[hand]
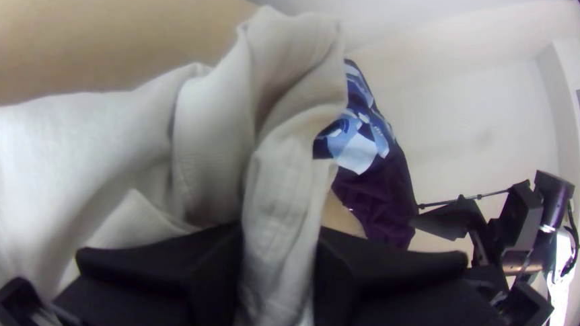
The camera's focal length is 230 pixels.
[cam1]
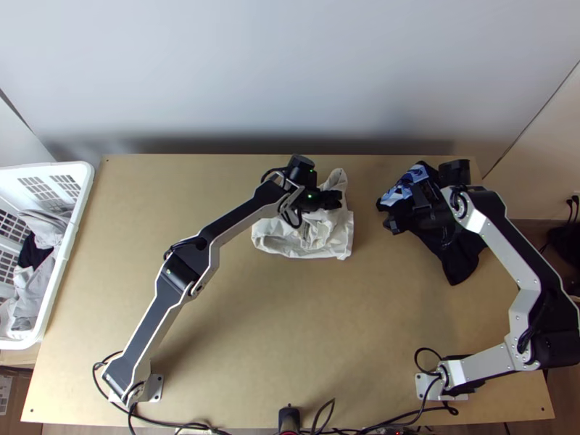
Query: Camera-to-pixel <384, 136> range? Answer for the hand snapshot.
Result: 26.9 centimeters
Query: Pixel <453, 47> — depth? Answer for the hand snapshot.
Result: 61.4 centimeters
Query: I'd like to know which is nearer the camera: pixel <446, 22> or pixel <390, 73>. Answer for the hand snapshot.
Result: Pixel <446, 22>
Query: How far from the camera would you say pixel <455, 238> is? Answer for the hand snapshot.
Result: 21.7 centimeters
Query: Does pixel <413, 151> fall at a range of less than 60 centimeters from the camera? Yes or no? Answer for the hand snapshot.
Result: No
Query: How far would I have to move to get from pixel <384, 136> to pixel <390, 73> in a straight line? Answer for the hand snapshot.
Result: 66.6 centimeters
